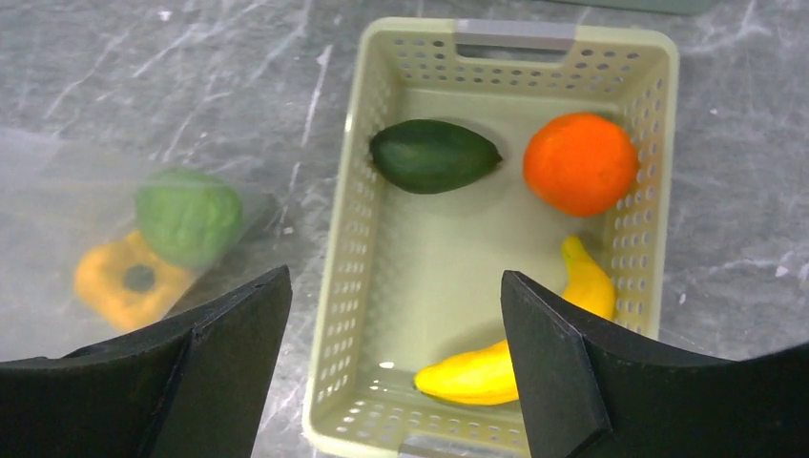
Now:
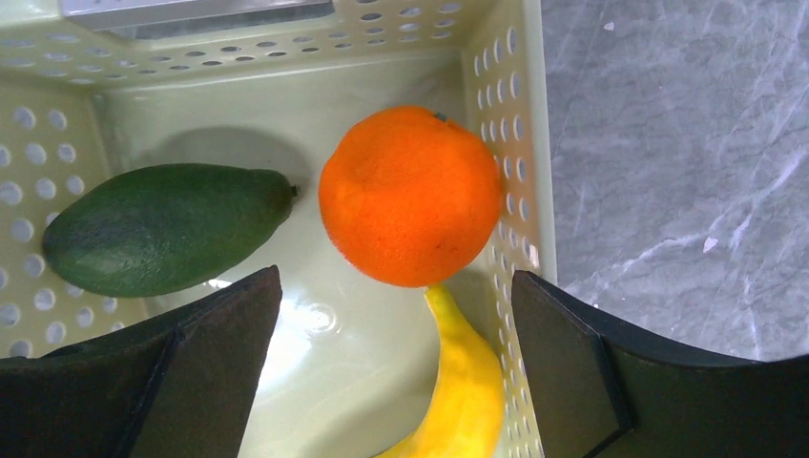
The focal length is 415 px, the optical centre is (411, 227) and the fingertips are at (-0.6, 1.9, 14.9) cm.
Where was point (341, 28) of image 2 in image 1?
[561, 70]
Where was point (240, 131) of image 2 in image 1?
[474, 123]
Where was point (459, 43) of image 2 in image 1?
[616, 98]
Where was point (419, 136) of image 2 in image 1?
[597, 121]
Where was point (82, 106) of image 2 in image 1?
[394, 91]
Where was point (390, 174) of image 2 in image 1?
[574, 139]
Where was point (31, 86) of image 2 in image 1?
[389, 70]
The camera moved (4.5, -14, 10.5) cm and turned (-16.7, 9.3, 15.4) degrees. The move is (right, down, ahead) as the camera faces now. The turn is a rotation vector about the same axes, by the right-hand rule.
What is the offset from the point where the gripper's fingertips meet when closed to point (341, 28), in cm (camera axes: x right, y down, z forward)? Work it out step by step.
In image 1: (561, 70)
Lens distortion: small
Without the rotation = (561, 70) rotated by (16.7, -9.3, -15.4) degrees = (439, -112)
Shift in y = -112 − 28 = -140 px
Pixels from centre = -112 − 227 = -339 px
Depth = (focal length × move down − pixels from centre × move ahead) / shift = (415 × (-14) − (-339) × 10.5) / (-140) = (-5810 − (-3559.5)) / (-140) = -2250.5 / (-140) = 16.1 cm
Right of the camera = (x − centre x) × depth / focal length = (341 − 411) × 16.1 / 415 = -2.7 cm
Down from the camera = (y − centre y) × depth / focal length = (28 − 227) × 16.1 / 415 = -7.7 cm
Offset = (right, down, depth) − fingertips = (-2.7, -7.7, 16.1) − (-0.6, 1.9, 14.9) = (-2.1, -9.6, 1.2) cm
Is that point where the fingertips would close? no
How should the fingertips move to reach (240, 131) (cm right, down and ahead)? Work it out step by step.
In image 1: (474, 123)
Lens distortion: small
Without the rotation = (474, 123) rotated by (16.7, -9.3, -15.4) degrees = (359, -24)
Shift in y = -24 − 131 = -155 px
Pixels from centre = -24 − 227 = -251 px
Depth = (focal length × move down − pixels from centre × move ahead) / shift = (415 × (-14) − (-251) × 10.5) / (-155) = (-5810 − (-2635.5)) / (-155) = -3174.5 / (-155) = 20.5 cm
Right of the camera = (x − centre x) × depth / focal length = (240 − 411) × 20.5 / 415 = -8.4 cm
Down from the camera = (y − centre y) × depth / focal length = (131 − 227) × 20.5 / 415 = -4.7 cm
Offset = (right, down, depth) − fingertips = (-8.4, -4.7, 20.5) − (-0.6, 1.9, 14.9) = (-7.8, -6.6, 5.6) cm
Is that point where the fingertips would close? no
